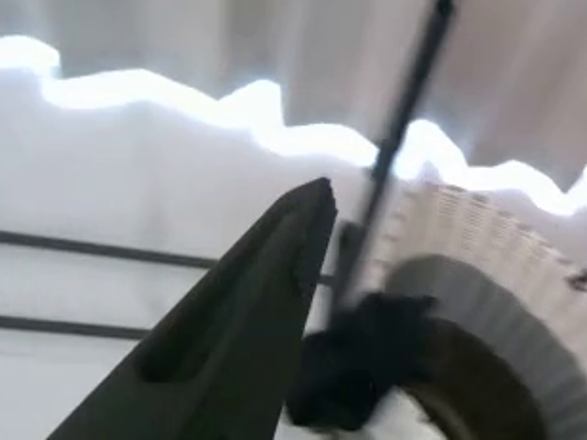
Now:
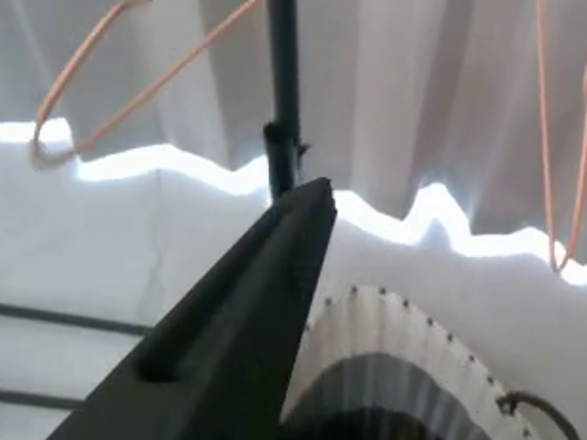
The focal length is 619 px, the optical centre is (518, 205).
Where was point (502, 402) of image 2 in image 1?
[573, 280]
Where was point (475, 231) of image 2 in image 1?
[470, 163]
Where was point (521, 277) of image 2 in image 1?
[508, 209]
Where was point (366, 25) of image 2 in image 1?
out of view
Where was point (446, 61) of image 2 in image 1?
out of view
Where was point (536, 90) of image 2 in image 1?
[550, 23]
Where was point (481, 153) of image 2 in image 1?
[484, 86]
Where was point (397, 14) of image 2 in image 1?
out of view
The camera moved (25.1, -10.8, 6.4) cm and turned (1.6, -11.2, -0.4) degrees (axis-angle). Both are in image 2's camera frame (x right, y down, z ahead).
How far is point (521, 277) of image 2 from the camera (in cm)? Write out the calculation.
Match in image 1: (508, 209)
Lens distortion: small
Without the rotation = (508, 209) rotated by (-1.6, 11.2, 0.4) degrees = (630, 227)
Shift in x = 630 − 521 = 109 px
Pixels from centre = 630 − 518 = 112 px
Depth = (focal length × move right − pixels from centre × move ahead) ÷ shift = (619 × 25.1 − 112 × 6.4) ÷ 109 = (15536.9 − 716.8) ÷ 109 = 14820.1 ÷ 109 = 136.0 cm
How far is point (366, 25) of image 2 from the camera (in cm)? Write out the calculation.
Match in image 1: out of view, so can't triangulate
Estimated depth ≈ 98.8 cm
